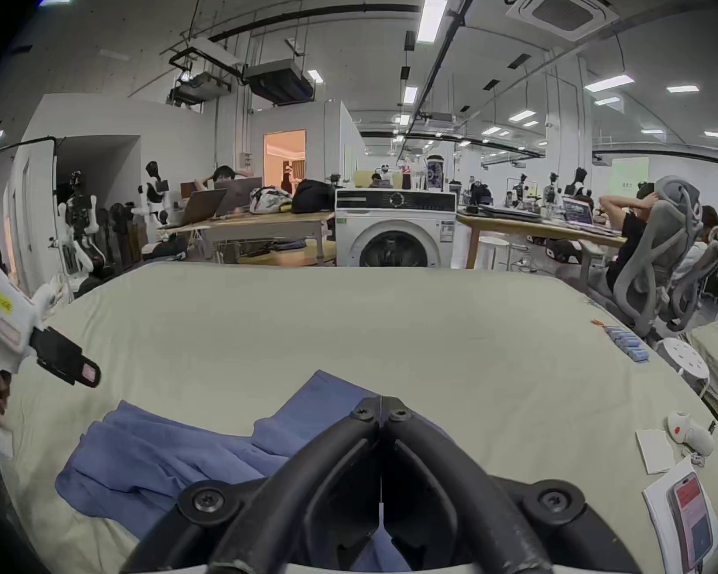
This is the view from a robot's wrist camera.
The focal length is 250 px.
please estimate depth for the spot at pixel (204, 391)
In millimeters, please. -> 326 mm
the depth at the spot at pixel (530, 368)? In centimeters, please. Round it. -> 35 cm
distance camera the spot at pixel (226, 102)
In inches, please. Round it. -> 170 in
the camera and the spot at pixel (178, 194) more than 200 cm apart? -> yep
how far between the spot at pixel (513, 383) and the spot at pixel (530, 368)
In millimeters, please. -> 61 mm
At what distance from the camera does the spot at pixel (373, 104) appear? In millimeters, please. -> 6669 mm
